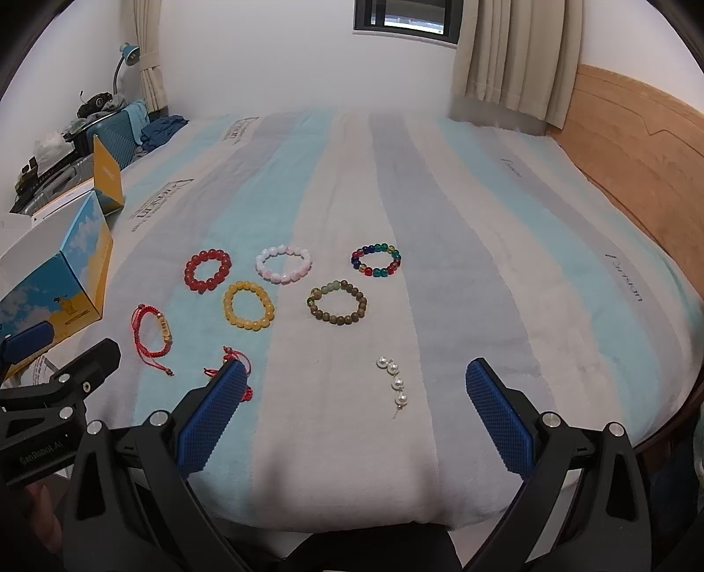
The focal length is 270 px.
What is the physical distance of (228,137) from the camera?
0.840 m

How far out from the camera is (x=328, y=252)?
361mm

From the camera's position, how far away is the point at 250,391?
21.8cm

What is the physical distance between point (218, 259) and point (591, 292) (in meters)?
0.593

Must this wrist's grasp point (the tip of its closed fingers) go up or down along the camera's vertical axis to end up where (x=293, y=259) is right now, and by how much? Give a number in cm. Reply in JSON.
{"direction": "up", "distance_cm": 7.2}

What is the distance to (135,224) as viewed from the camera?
16.14 inches

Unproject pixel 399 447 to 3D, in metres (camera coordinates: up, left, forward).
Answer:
(-0.131, -0.033, 0.193)

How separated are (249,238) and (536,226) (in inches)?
21.49

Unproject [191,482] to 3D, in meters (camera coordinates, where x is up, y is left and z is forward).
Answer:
(-0.164, 0.141, 0.150)

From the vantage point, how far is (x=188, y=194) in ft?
1.653

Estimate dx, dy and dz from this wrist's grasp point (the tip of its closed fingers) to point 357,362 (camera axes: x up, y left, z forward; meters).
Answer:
(-0.035, 0.003, 0.122)

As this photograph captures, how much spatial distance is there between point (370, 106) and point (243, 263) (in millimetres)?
1096

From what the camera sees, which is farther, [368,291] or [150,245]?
[150,245]

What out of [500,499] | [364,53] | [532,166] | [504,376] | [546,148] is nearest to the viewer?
[500,499]

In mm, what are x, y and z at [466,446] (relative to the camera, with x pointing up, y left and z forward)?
(-137, -92, 191)

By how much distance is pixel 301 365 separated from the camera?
0.800ft

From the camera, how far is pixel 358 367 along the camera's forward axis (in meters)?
0.247

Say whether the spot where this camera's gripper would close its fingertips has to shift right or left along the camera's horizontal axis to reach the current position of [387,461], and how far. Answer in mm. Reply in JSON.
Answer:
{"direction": "right", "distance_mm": 22}

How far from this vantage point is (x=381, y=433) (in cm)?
20.2

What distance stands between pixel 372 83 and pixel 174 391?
4.259ft

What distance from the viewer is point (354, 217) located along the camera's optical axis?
434 mm

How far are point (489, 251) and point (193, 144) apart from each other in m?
1.073

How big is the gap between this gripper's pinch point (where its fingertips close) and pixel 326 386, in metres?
0.118

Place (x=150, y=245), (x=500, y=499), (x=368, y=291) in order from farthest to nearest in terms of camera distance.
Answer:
(x=150, y=245)
(x=368, y=291)
(x=500, y=499)

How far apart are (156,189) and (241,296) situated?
21.56 inches

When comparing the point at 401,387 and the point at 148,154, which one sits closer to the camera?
the point at 401,387

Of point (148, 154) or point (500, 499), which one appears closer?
point (500, 499)
